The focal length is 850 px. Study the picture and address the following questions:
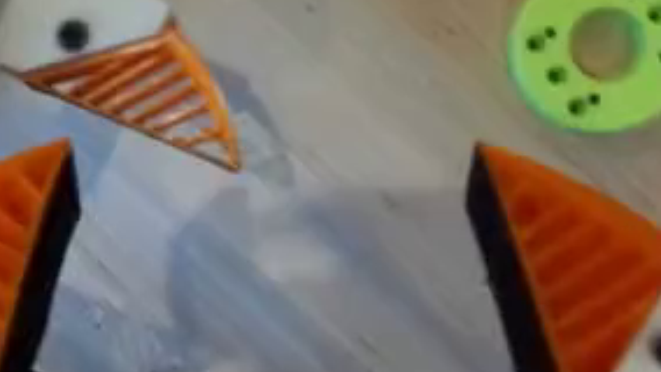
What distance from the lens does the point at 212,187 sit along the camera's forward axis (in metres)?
0.44

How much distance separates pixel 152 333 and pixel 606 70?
0.27 m

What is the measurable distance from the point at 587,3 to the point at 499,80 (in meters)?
0.06

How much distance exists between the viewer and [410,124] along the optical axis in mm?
444

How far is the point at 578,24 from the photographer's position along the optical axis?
0.43 meters

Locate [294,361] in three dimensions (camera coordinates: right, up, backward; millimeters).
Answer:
(-19, -90, -446)

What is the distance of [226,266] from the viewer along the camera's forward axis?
0.44 meters

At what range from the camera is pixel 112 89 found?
0.894 ft

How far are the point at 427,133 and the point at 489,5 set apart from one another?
0.07m

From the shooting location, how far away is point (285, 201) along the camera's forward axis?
17.45 inches

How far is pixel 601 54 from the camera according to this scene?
1.448 ft

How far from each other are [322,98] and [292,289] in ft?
0.33

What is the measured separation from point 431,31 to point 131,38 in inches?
8.55

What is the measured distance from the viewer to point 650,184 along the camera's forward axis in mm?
448

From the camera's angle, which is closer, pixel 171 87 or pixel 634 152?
pixel 171 87

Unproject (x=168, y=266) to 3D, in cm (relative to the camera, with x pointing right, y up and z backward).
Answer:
(-8.5, -4.2, -44.3)

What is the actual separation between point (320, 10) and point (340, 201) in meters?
0.10

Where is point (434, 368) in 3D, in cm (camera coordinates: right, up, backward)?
(5.2, -9.2, -44.8)

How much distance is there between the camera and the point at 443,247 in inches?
17.56

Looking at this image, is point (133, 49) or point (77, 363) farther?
point (77, 363)
